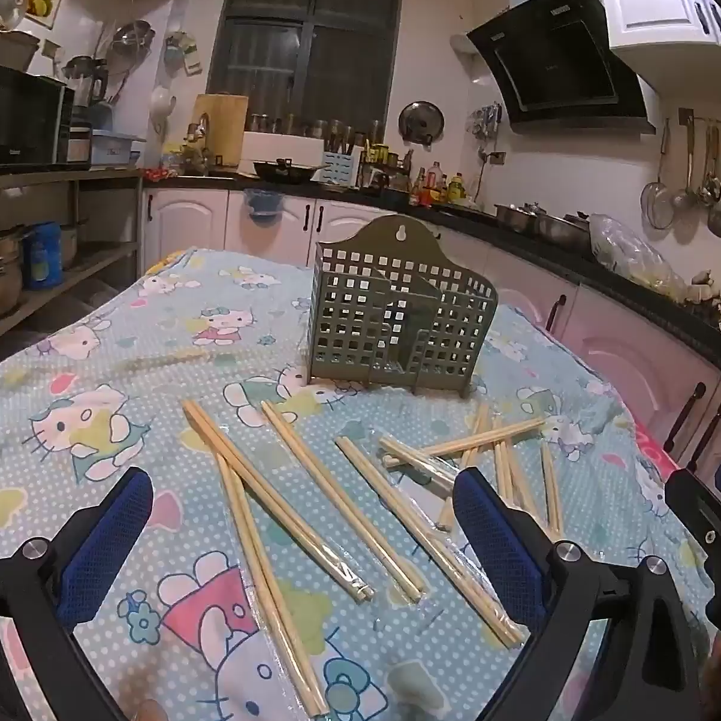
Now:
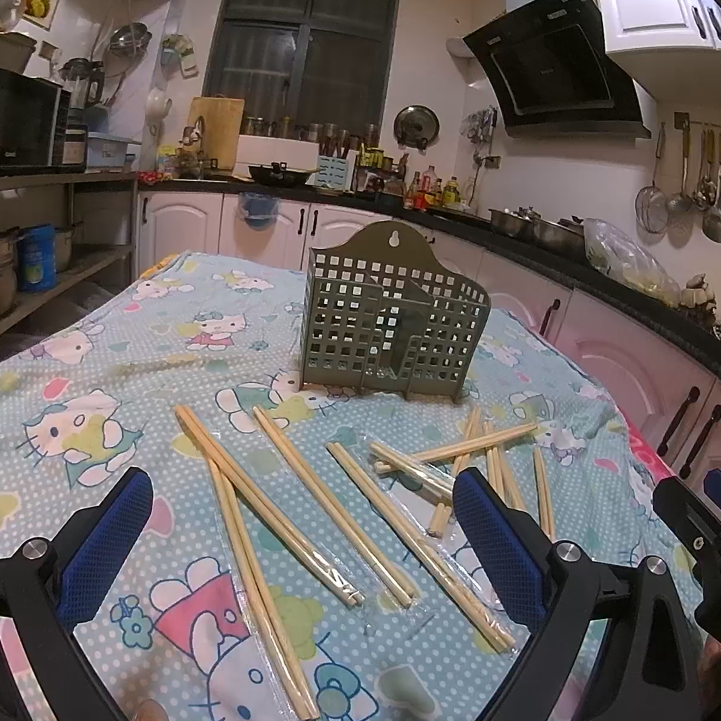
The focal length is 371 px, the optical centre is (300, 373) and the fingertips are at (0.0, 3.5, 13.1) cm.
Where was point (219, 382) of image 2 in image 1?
[226, 377]
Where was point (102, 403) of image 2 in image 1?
[109, 397]
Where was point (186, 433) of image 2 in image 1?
[194, 427]
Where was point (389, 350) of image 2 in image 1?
[397, 345]
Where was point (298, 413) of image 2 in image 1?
[307, 408]
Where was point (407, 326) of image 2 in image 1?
[415, 320]
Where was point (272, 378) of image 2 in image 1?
[280, 373]
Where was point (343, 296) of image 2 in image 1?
[351, 291]
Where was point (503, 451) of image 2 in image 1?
[510, 446]
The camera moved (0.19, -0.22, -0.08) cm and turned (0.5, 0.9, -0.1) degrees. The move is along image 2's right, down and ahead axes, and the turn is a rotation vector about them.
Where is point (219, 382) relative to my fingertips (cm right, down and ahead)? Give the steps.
Same point in image 1: (226, 377)
Lens distortion: small
Without the rotation = (226, 377) rotated by (-0.5, -0.9, 0.1) degrees = (220, 380)
Disparity in y = 380 - 382 = -2 px, too small to triangulate
Depth by eye ≈ 32.8 cm
Right of the camera ≈ -7.3 cm
Down from the camera ≈ 0.9 cm
From the fingertips = (right, down, depth) - fingertips = (-7.3, 0.9, 32.8) - (0.0, 3.5, 13.1) = (-7.3, -2.6, 19.7) cm
If I closed now, would that point be between the fingertips? no
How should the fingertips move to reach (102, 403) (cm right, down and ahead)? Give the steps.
Same point in image 1: (109, 397)
Lens distortion: too large to triangulate
Depth by eye ≈ 27.1 cm
Right of the camera ≈ -16.1 cm
Down from the camera ≈ 2.4 cm
From the fingertips = (right, down, depth) - fingertips = (-16.1, 2.4, 27.1) - (0.0, 3.5, 13.1) = (-16.1, -1.1, 14.0) cm
If I closed now, would that point be between the fingertips? no
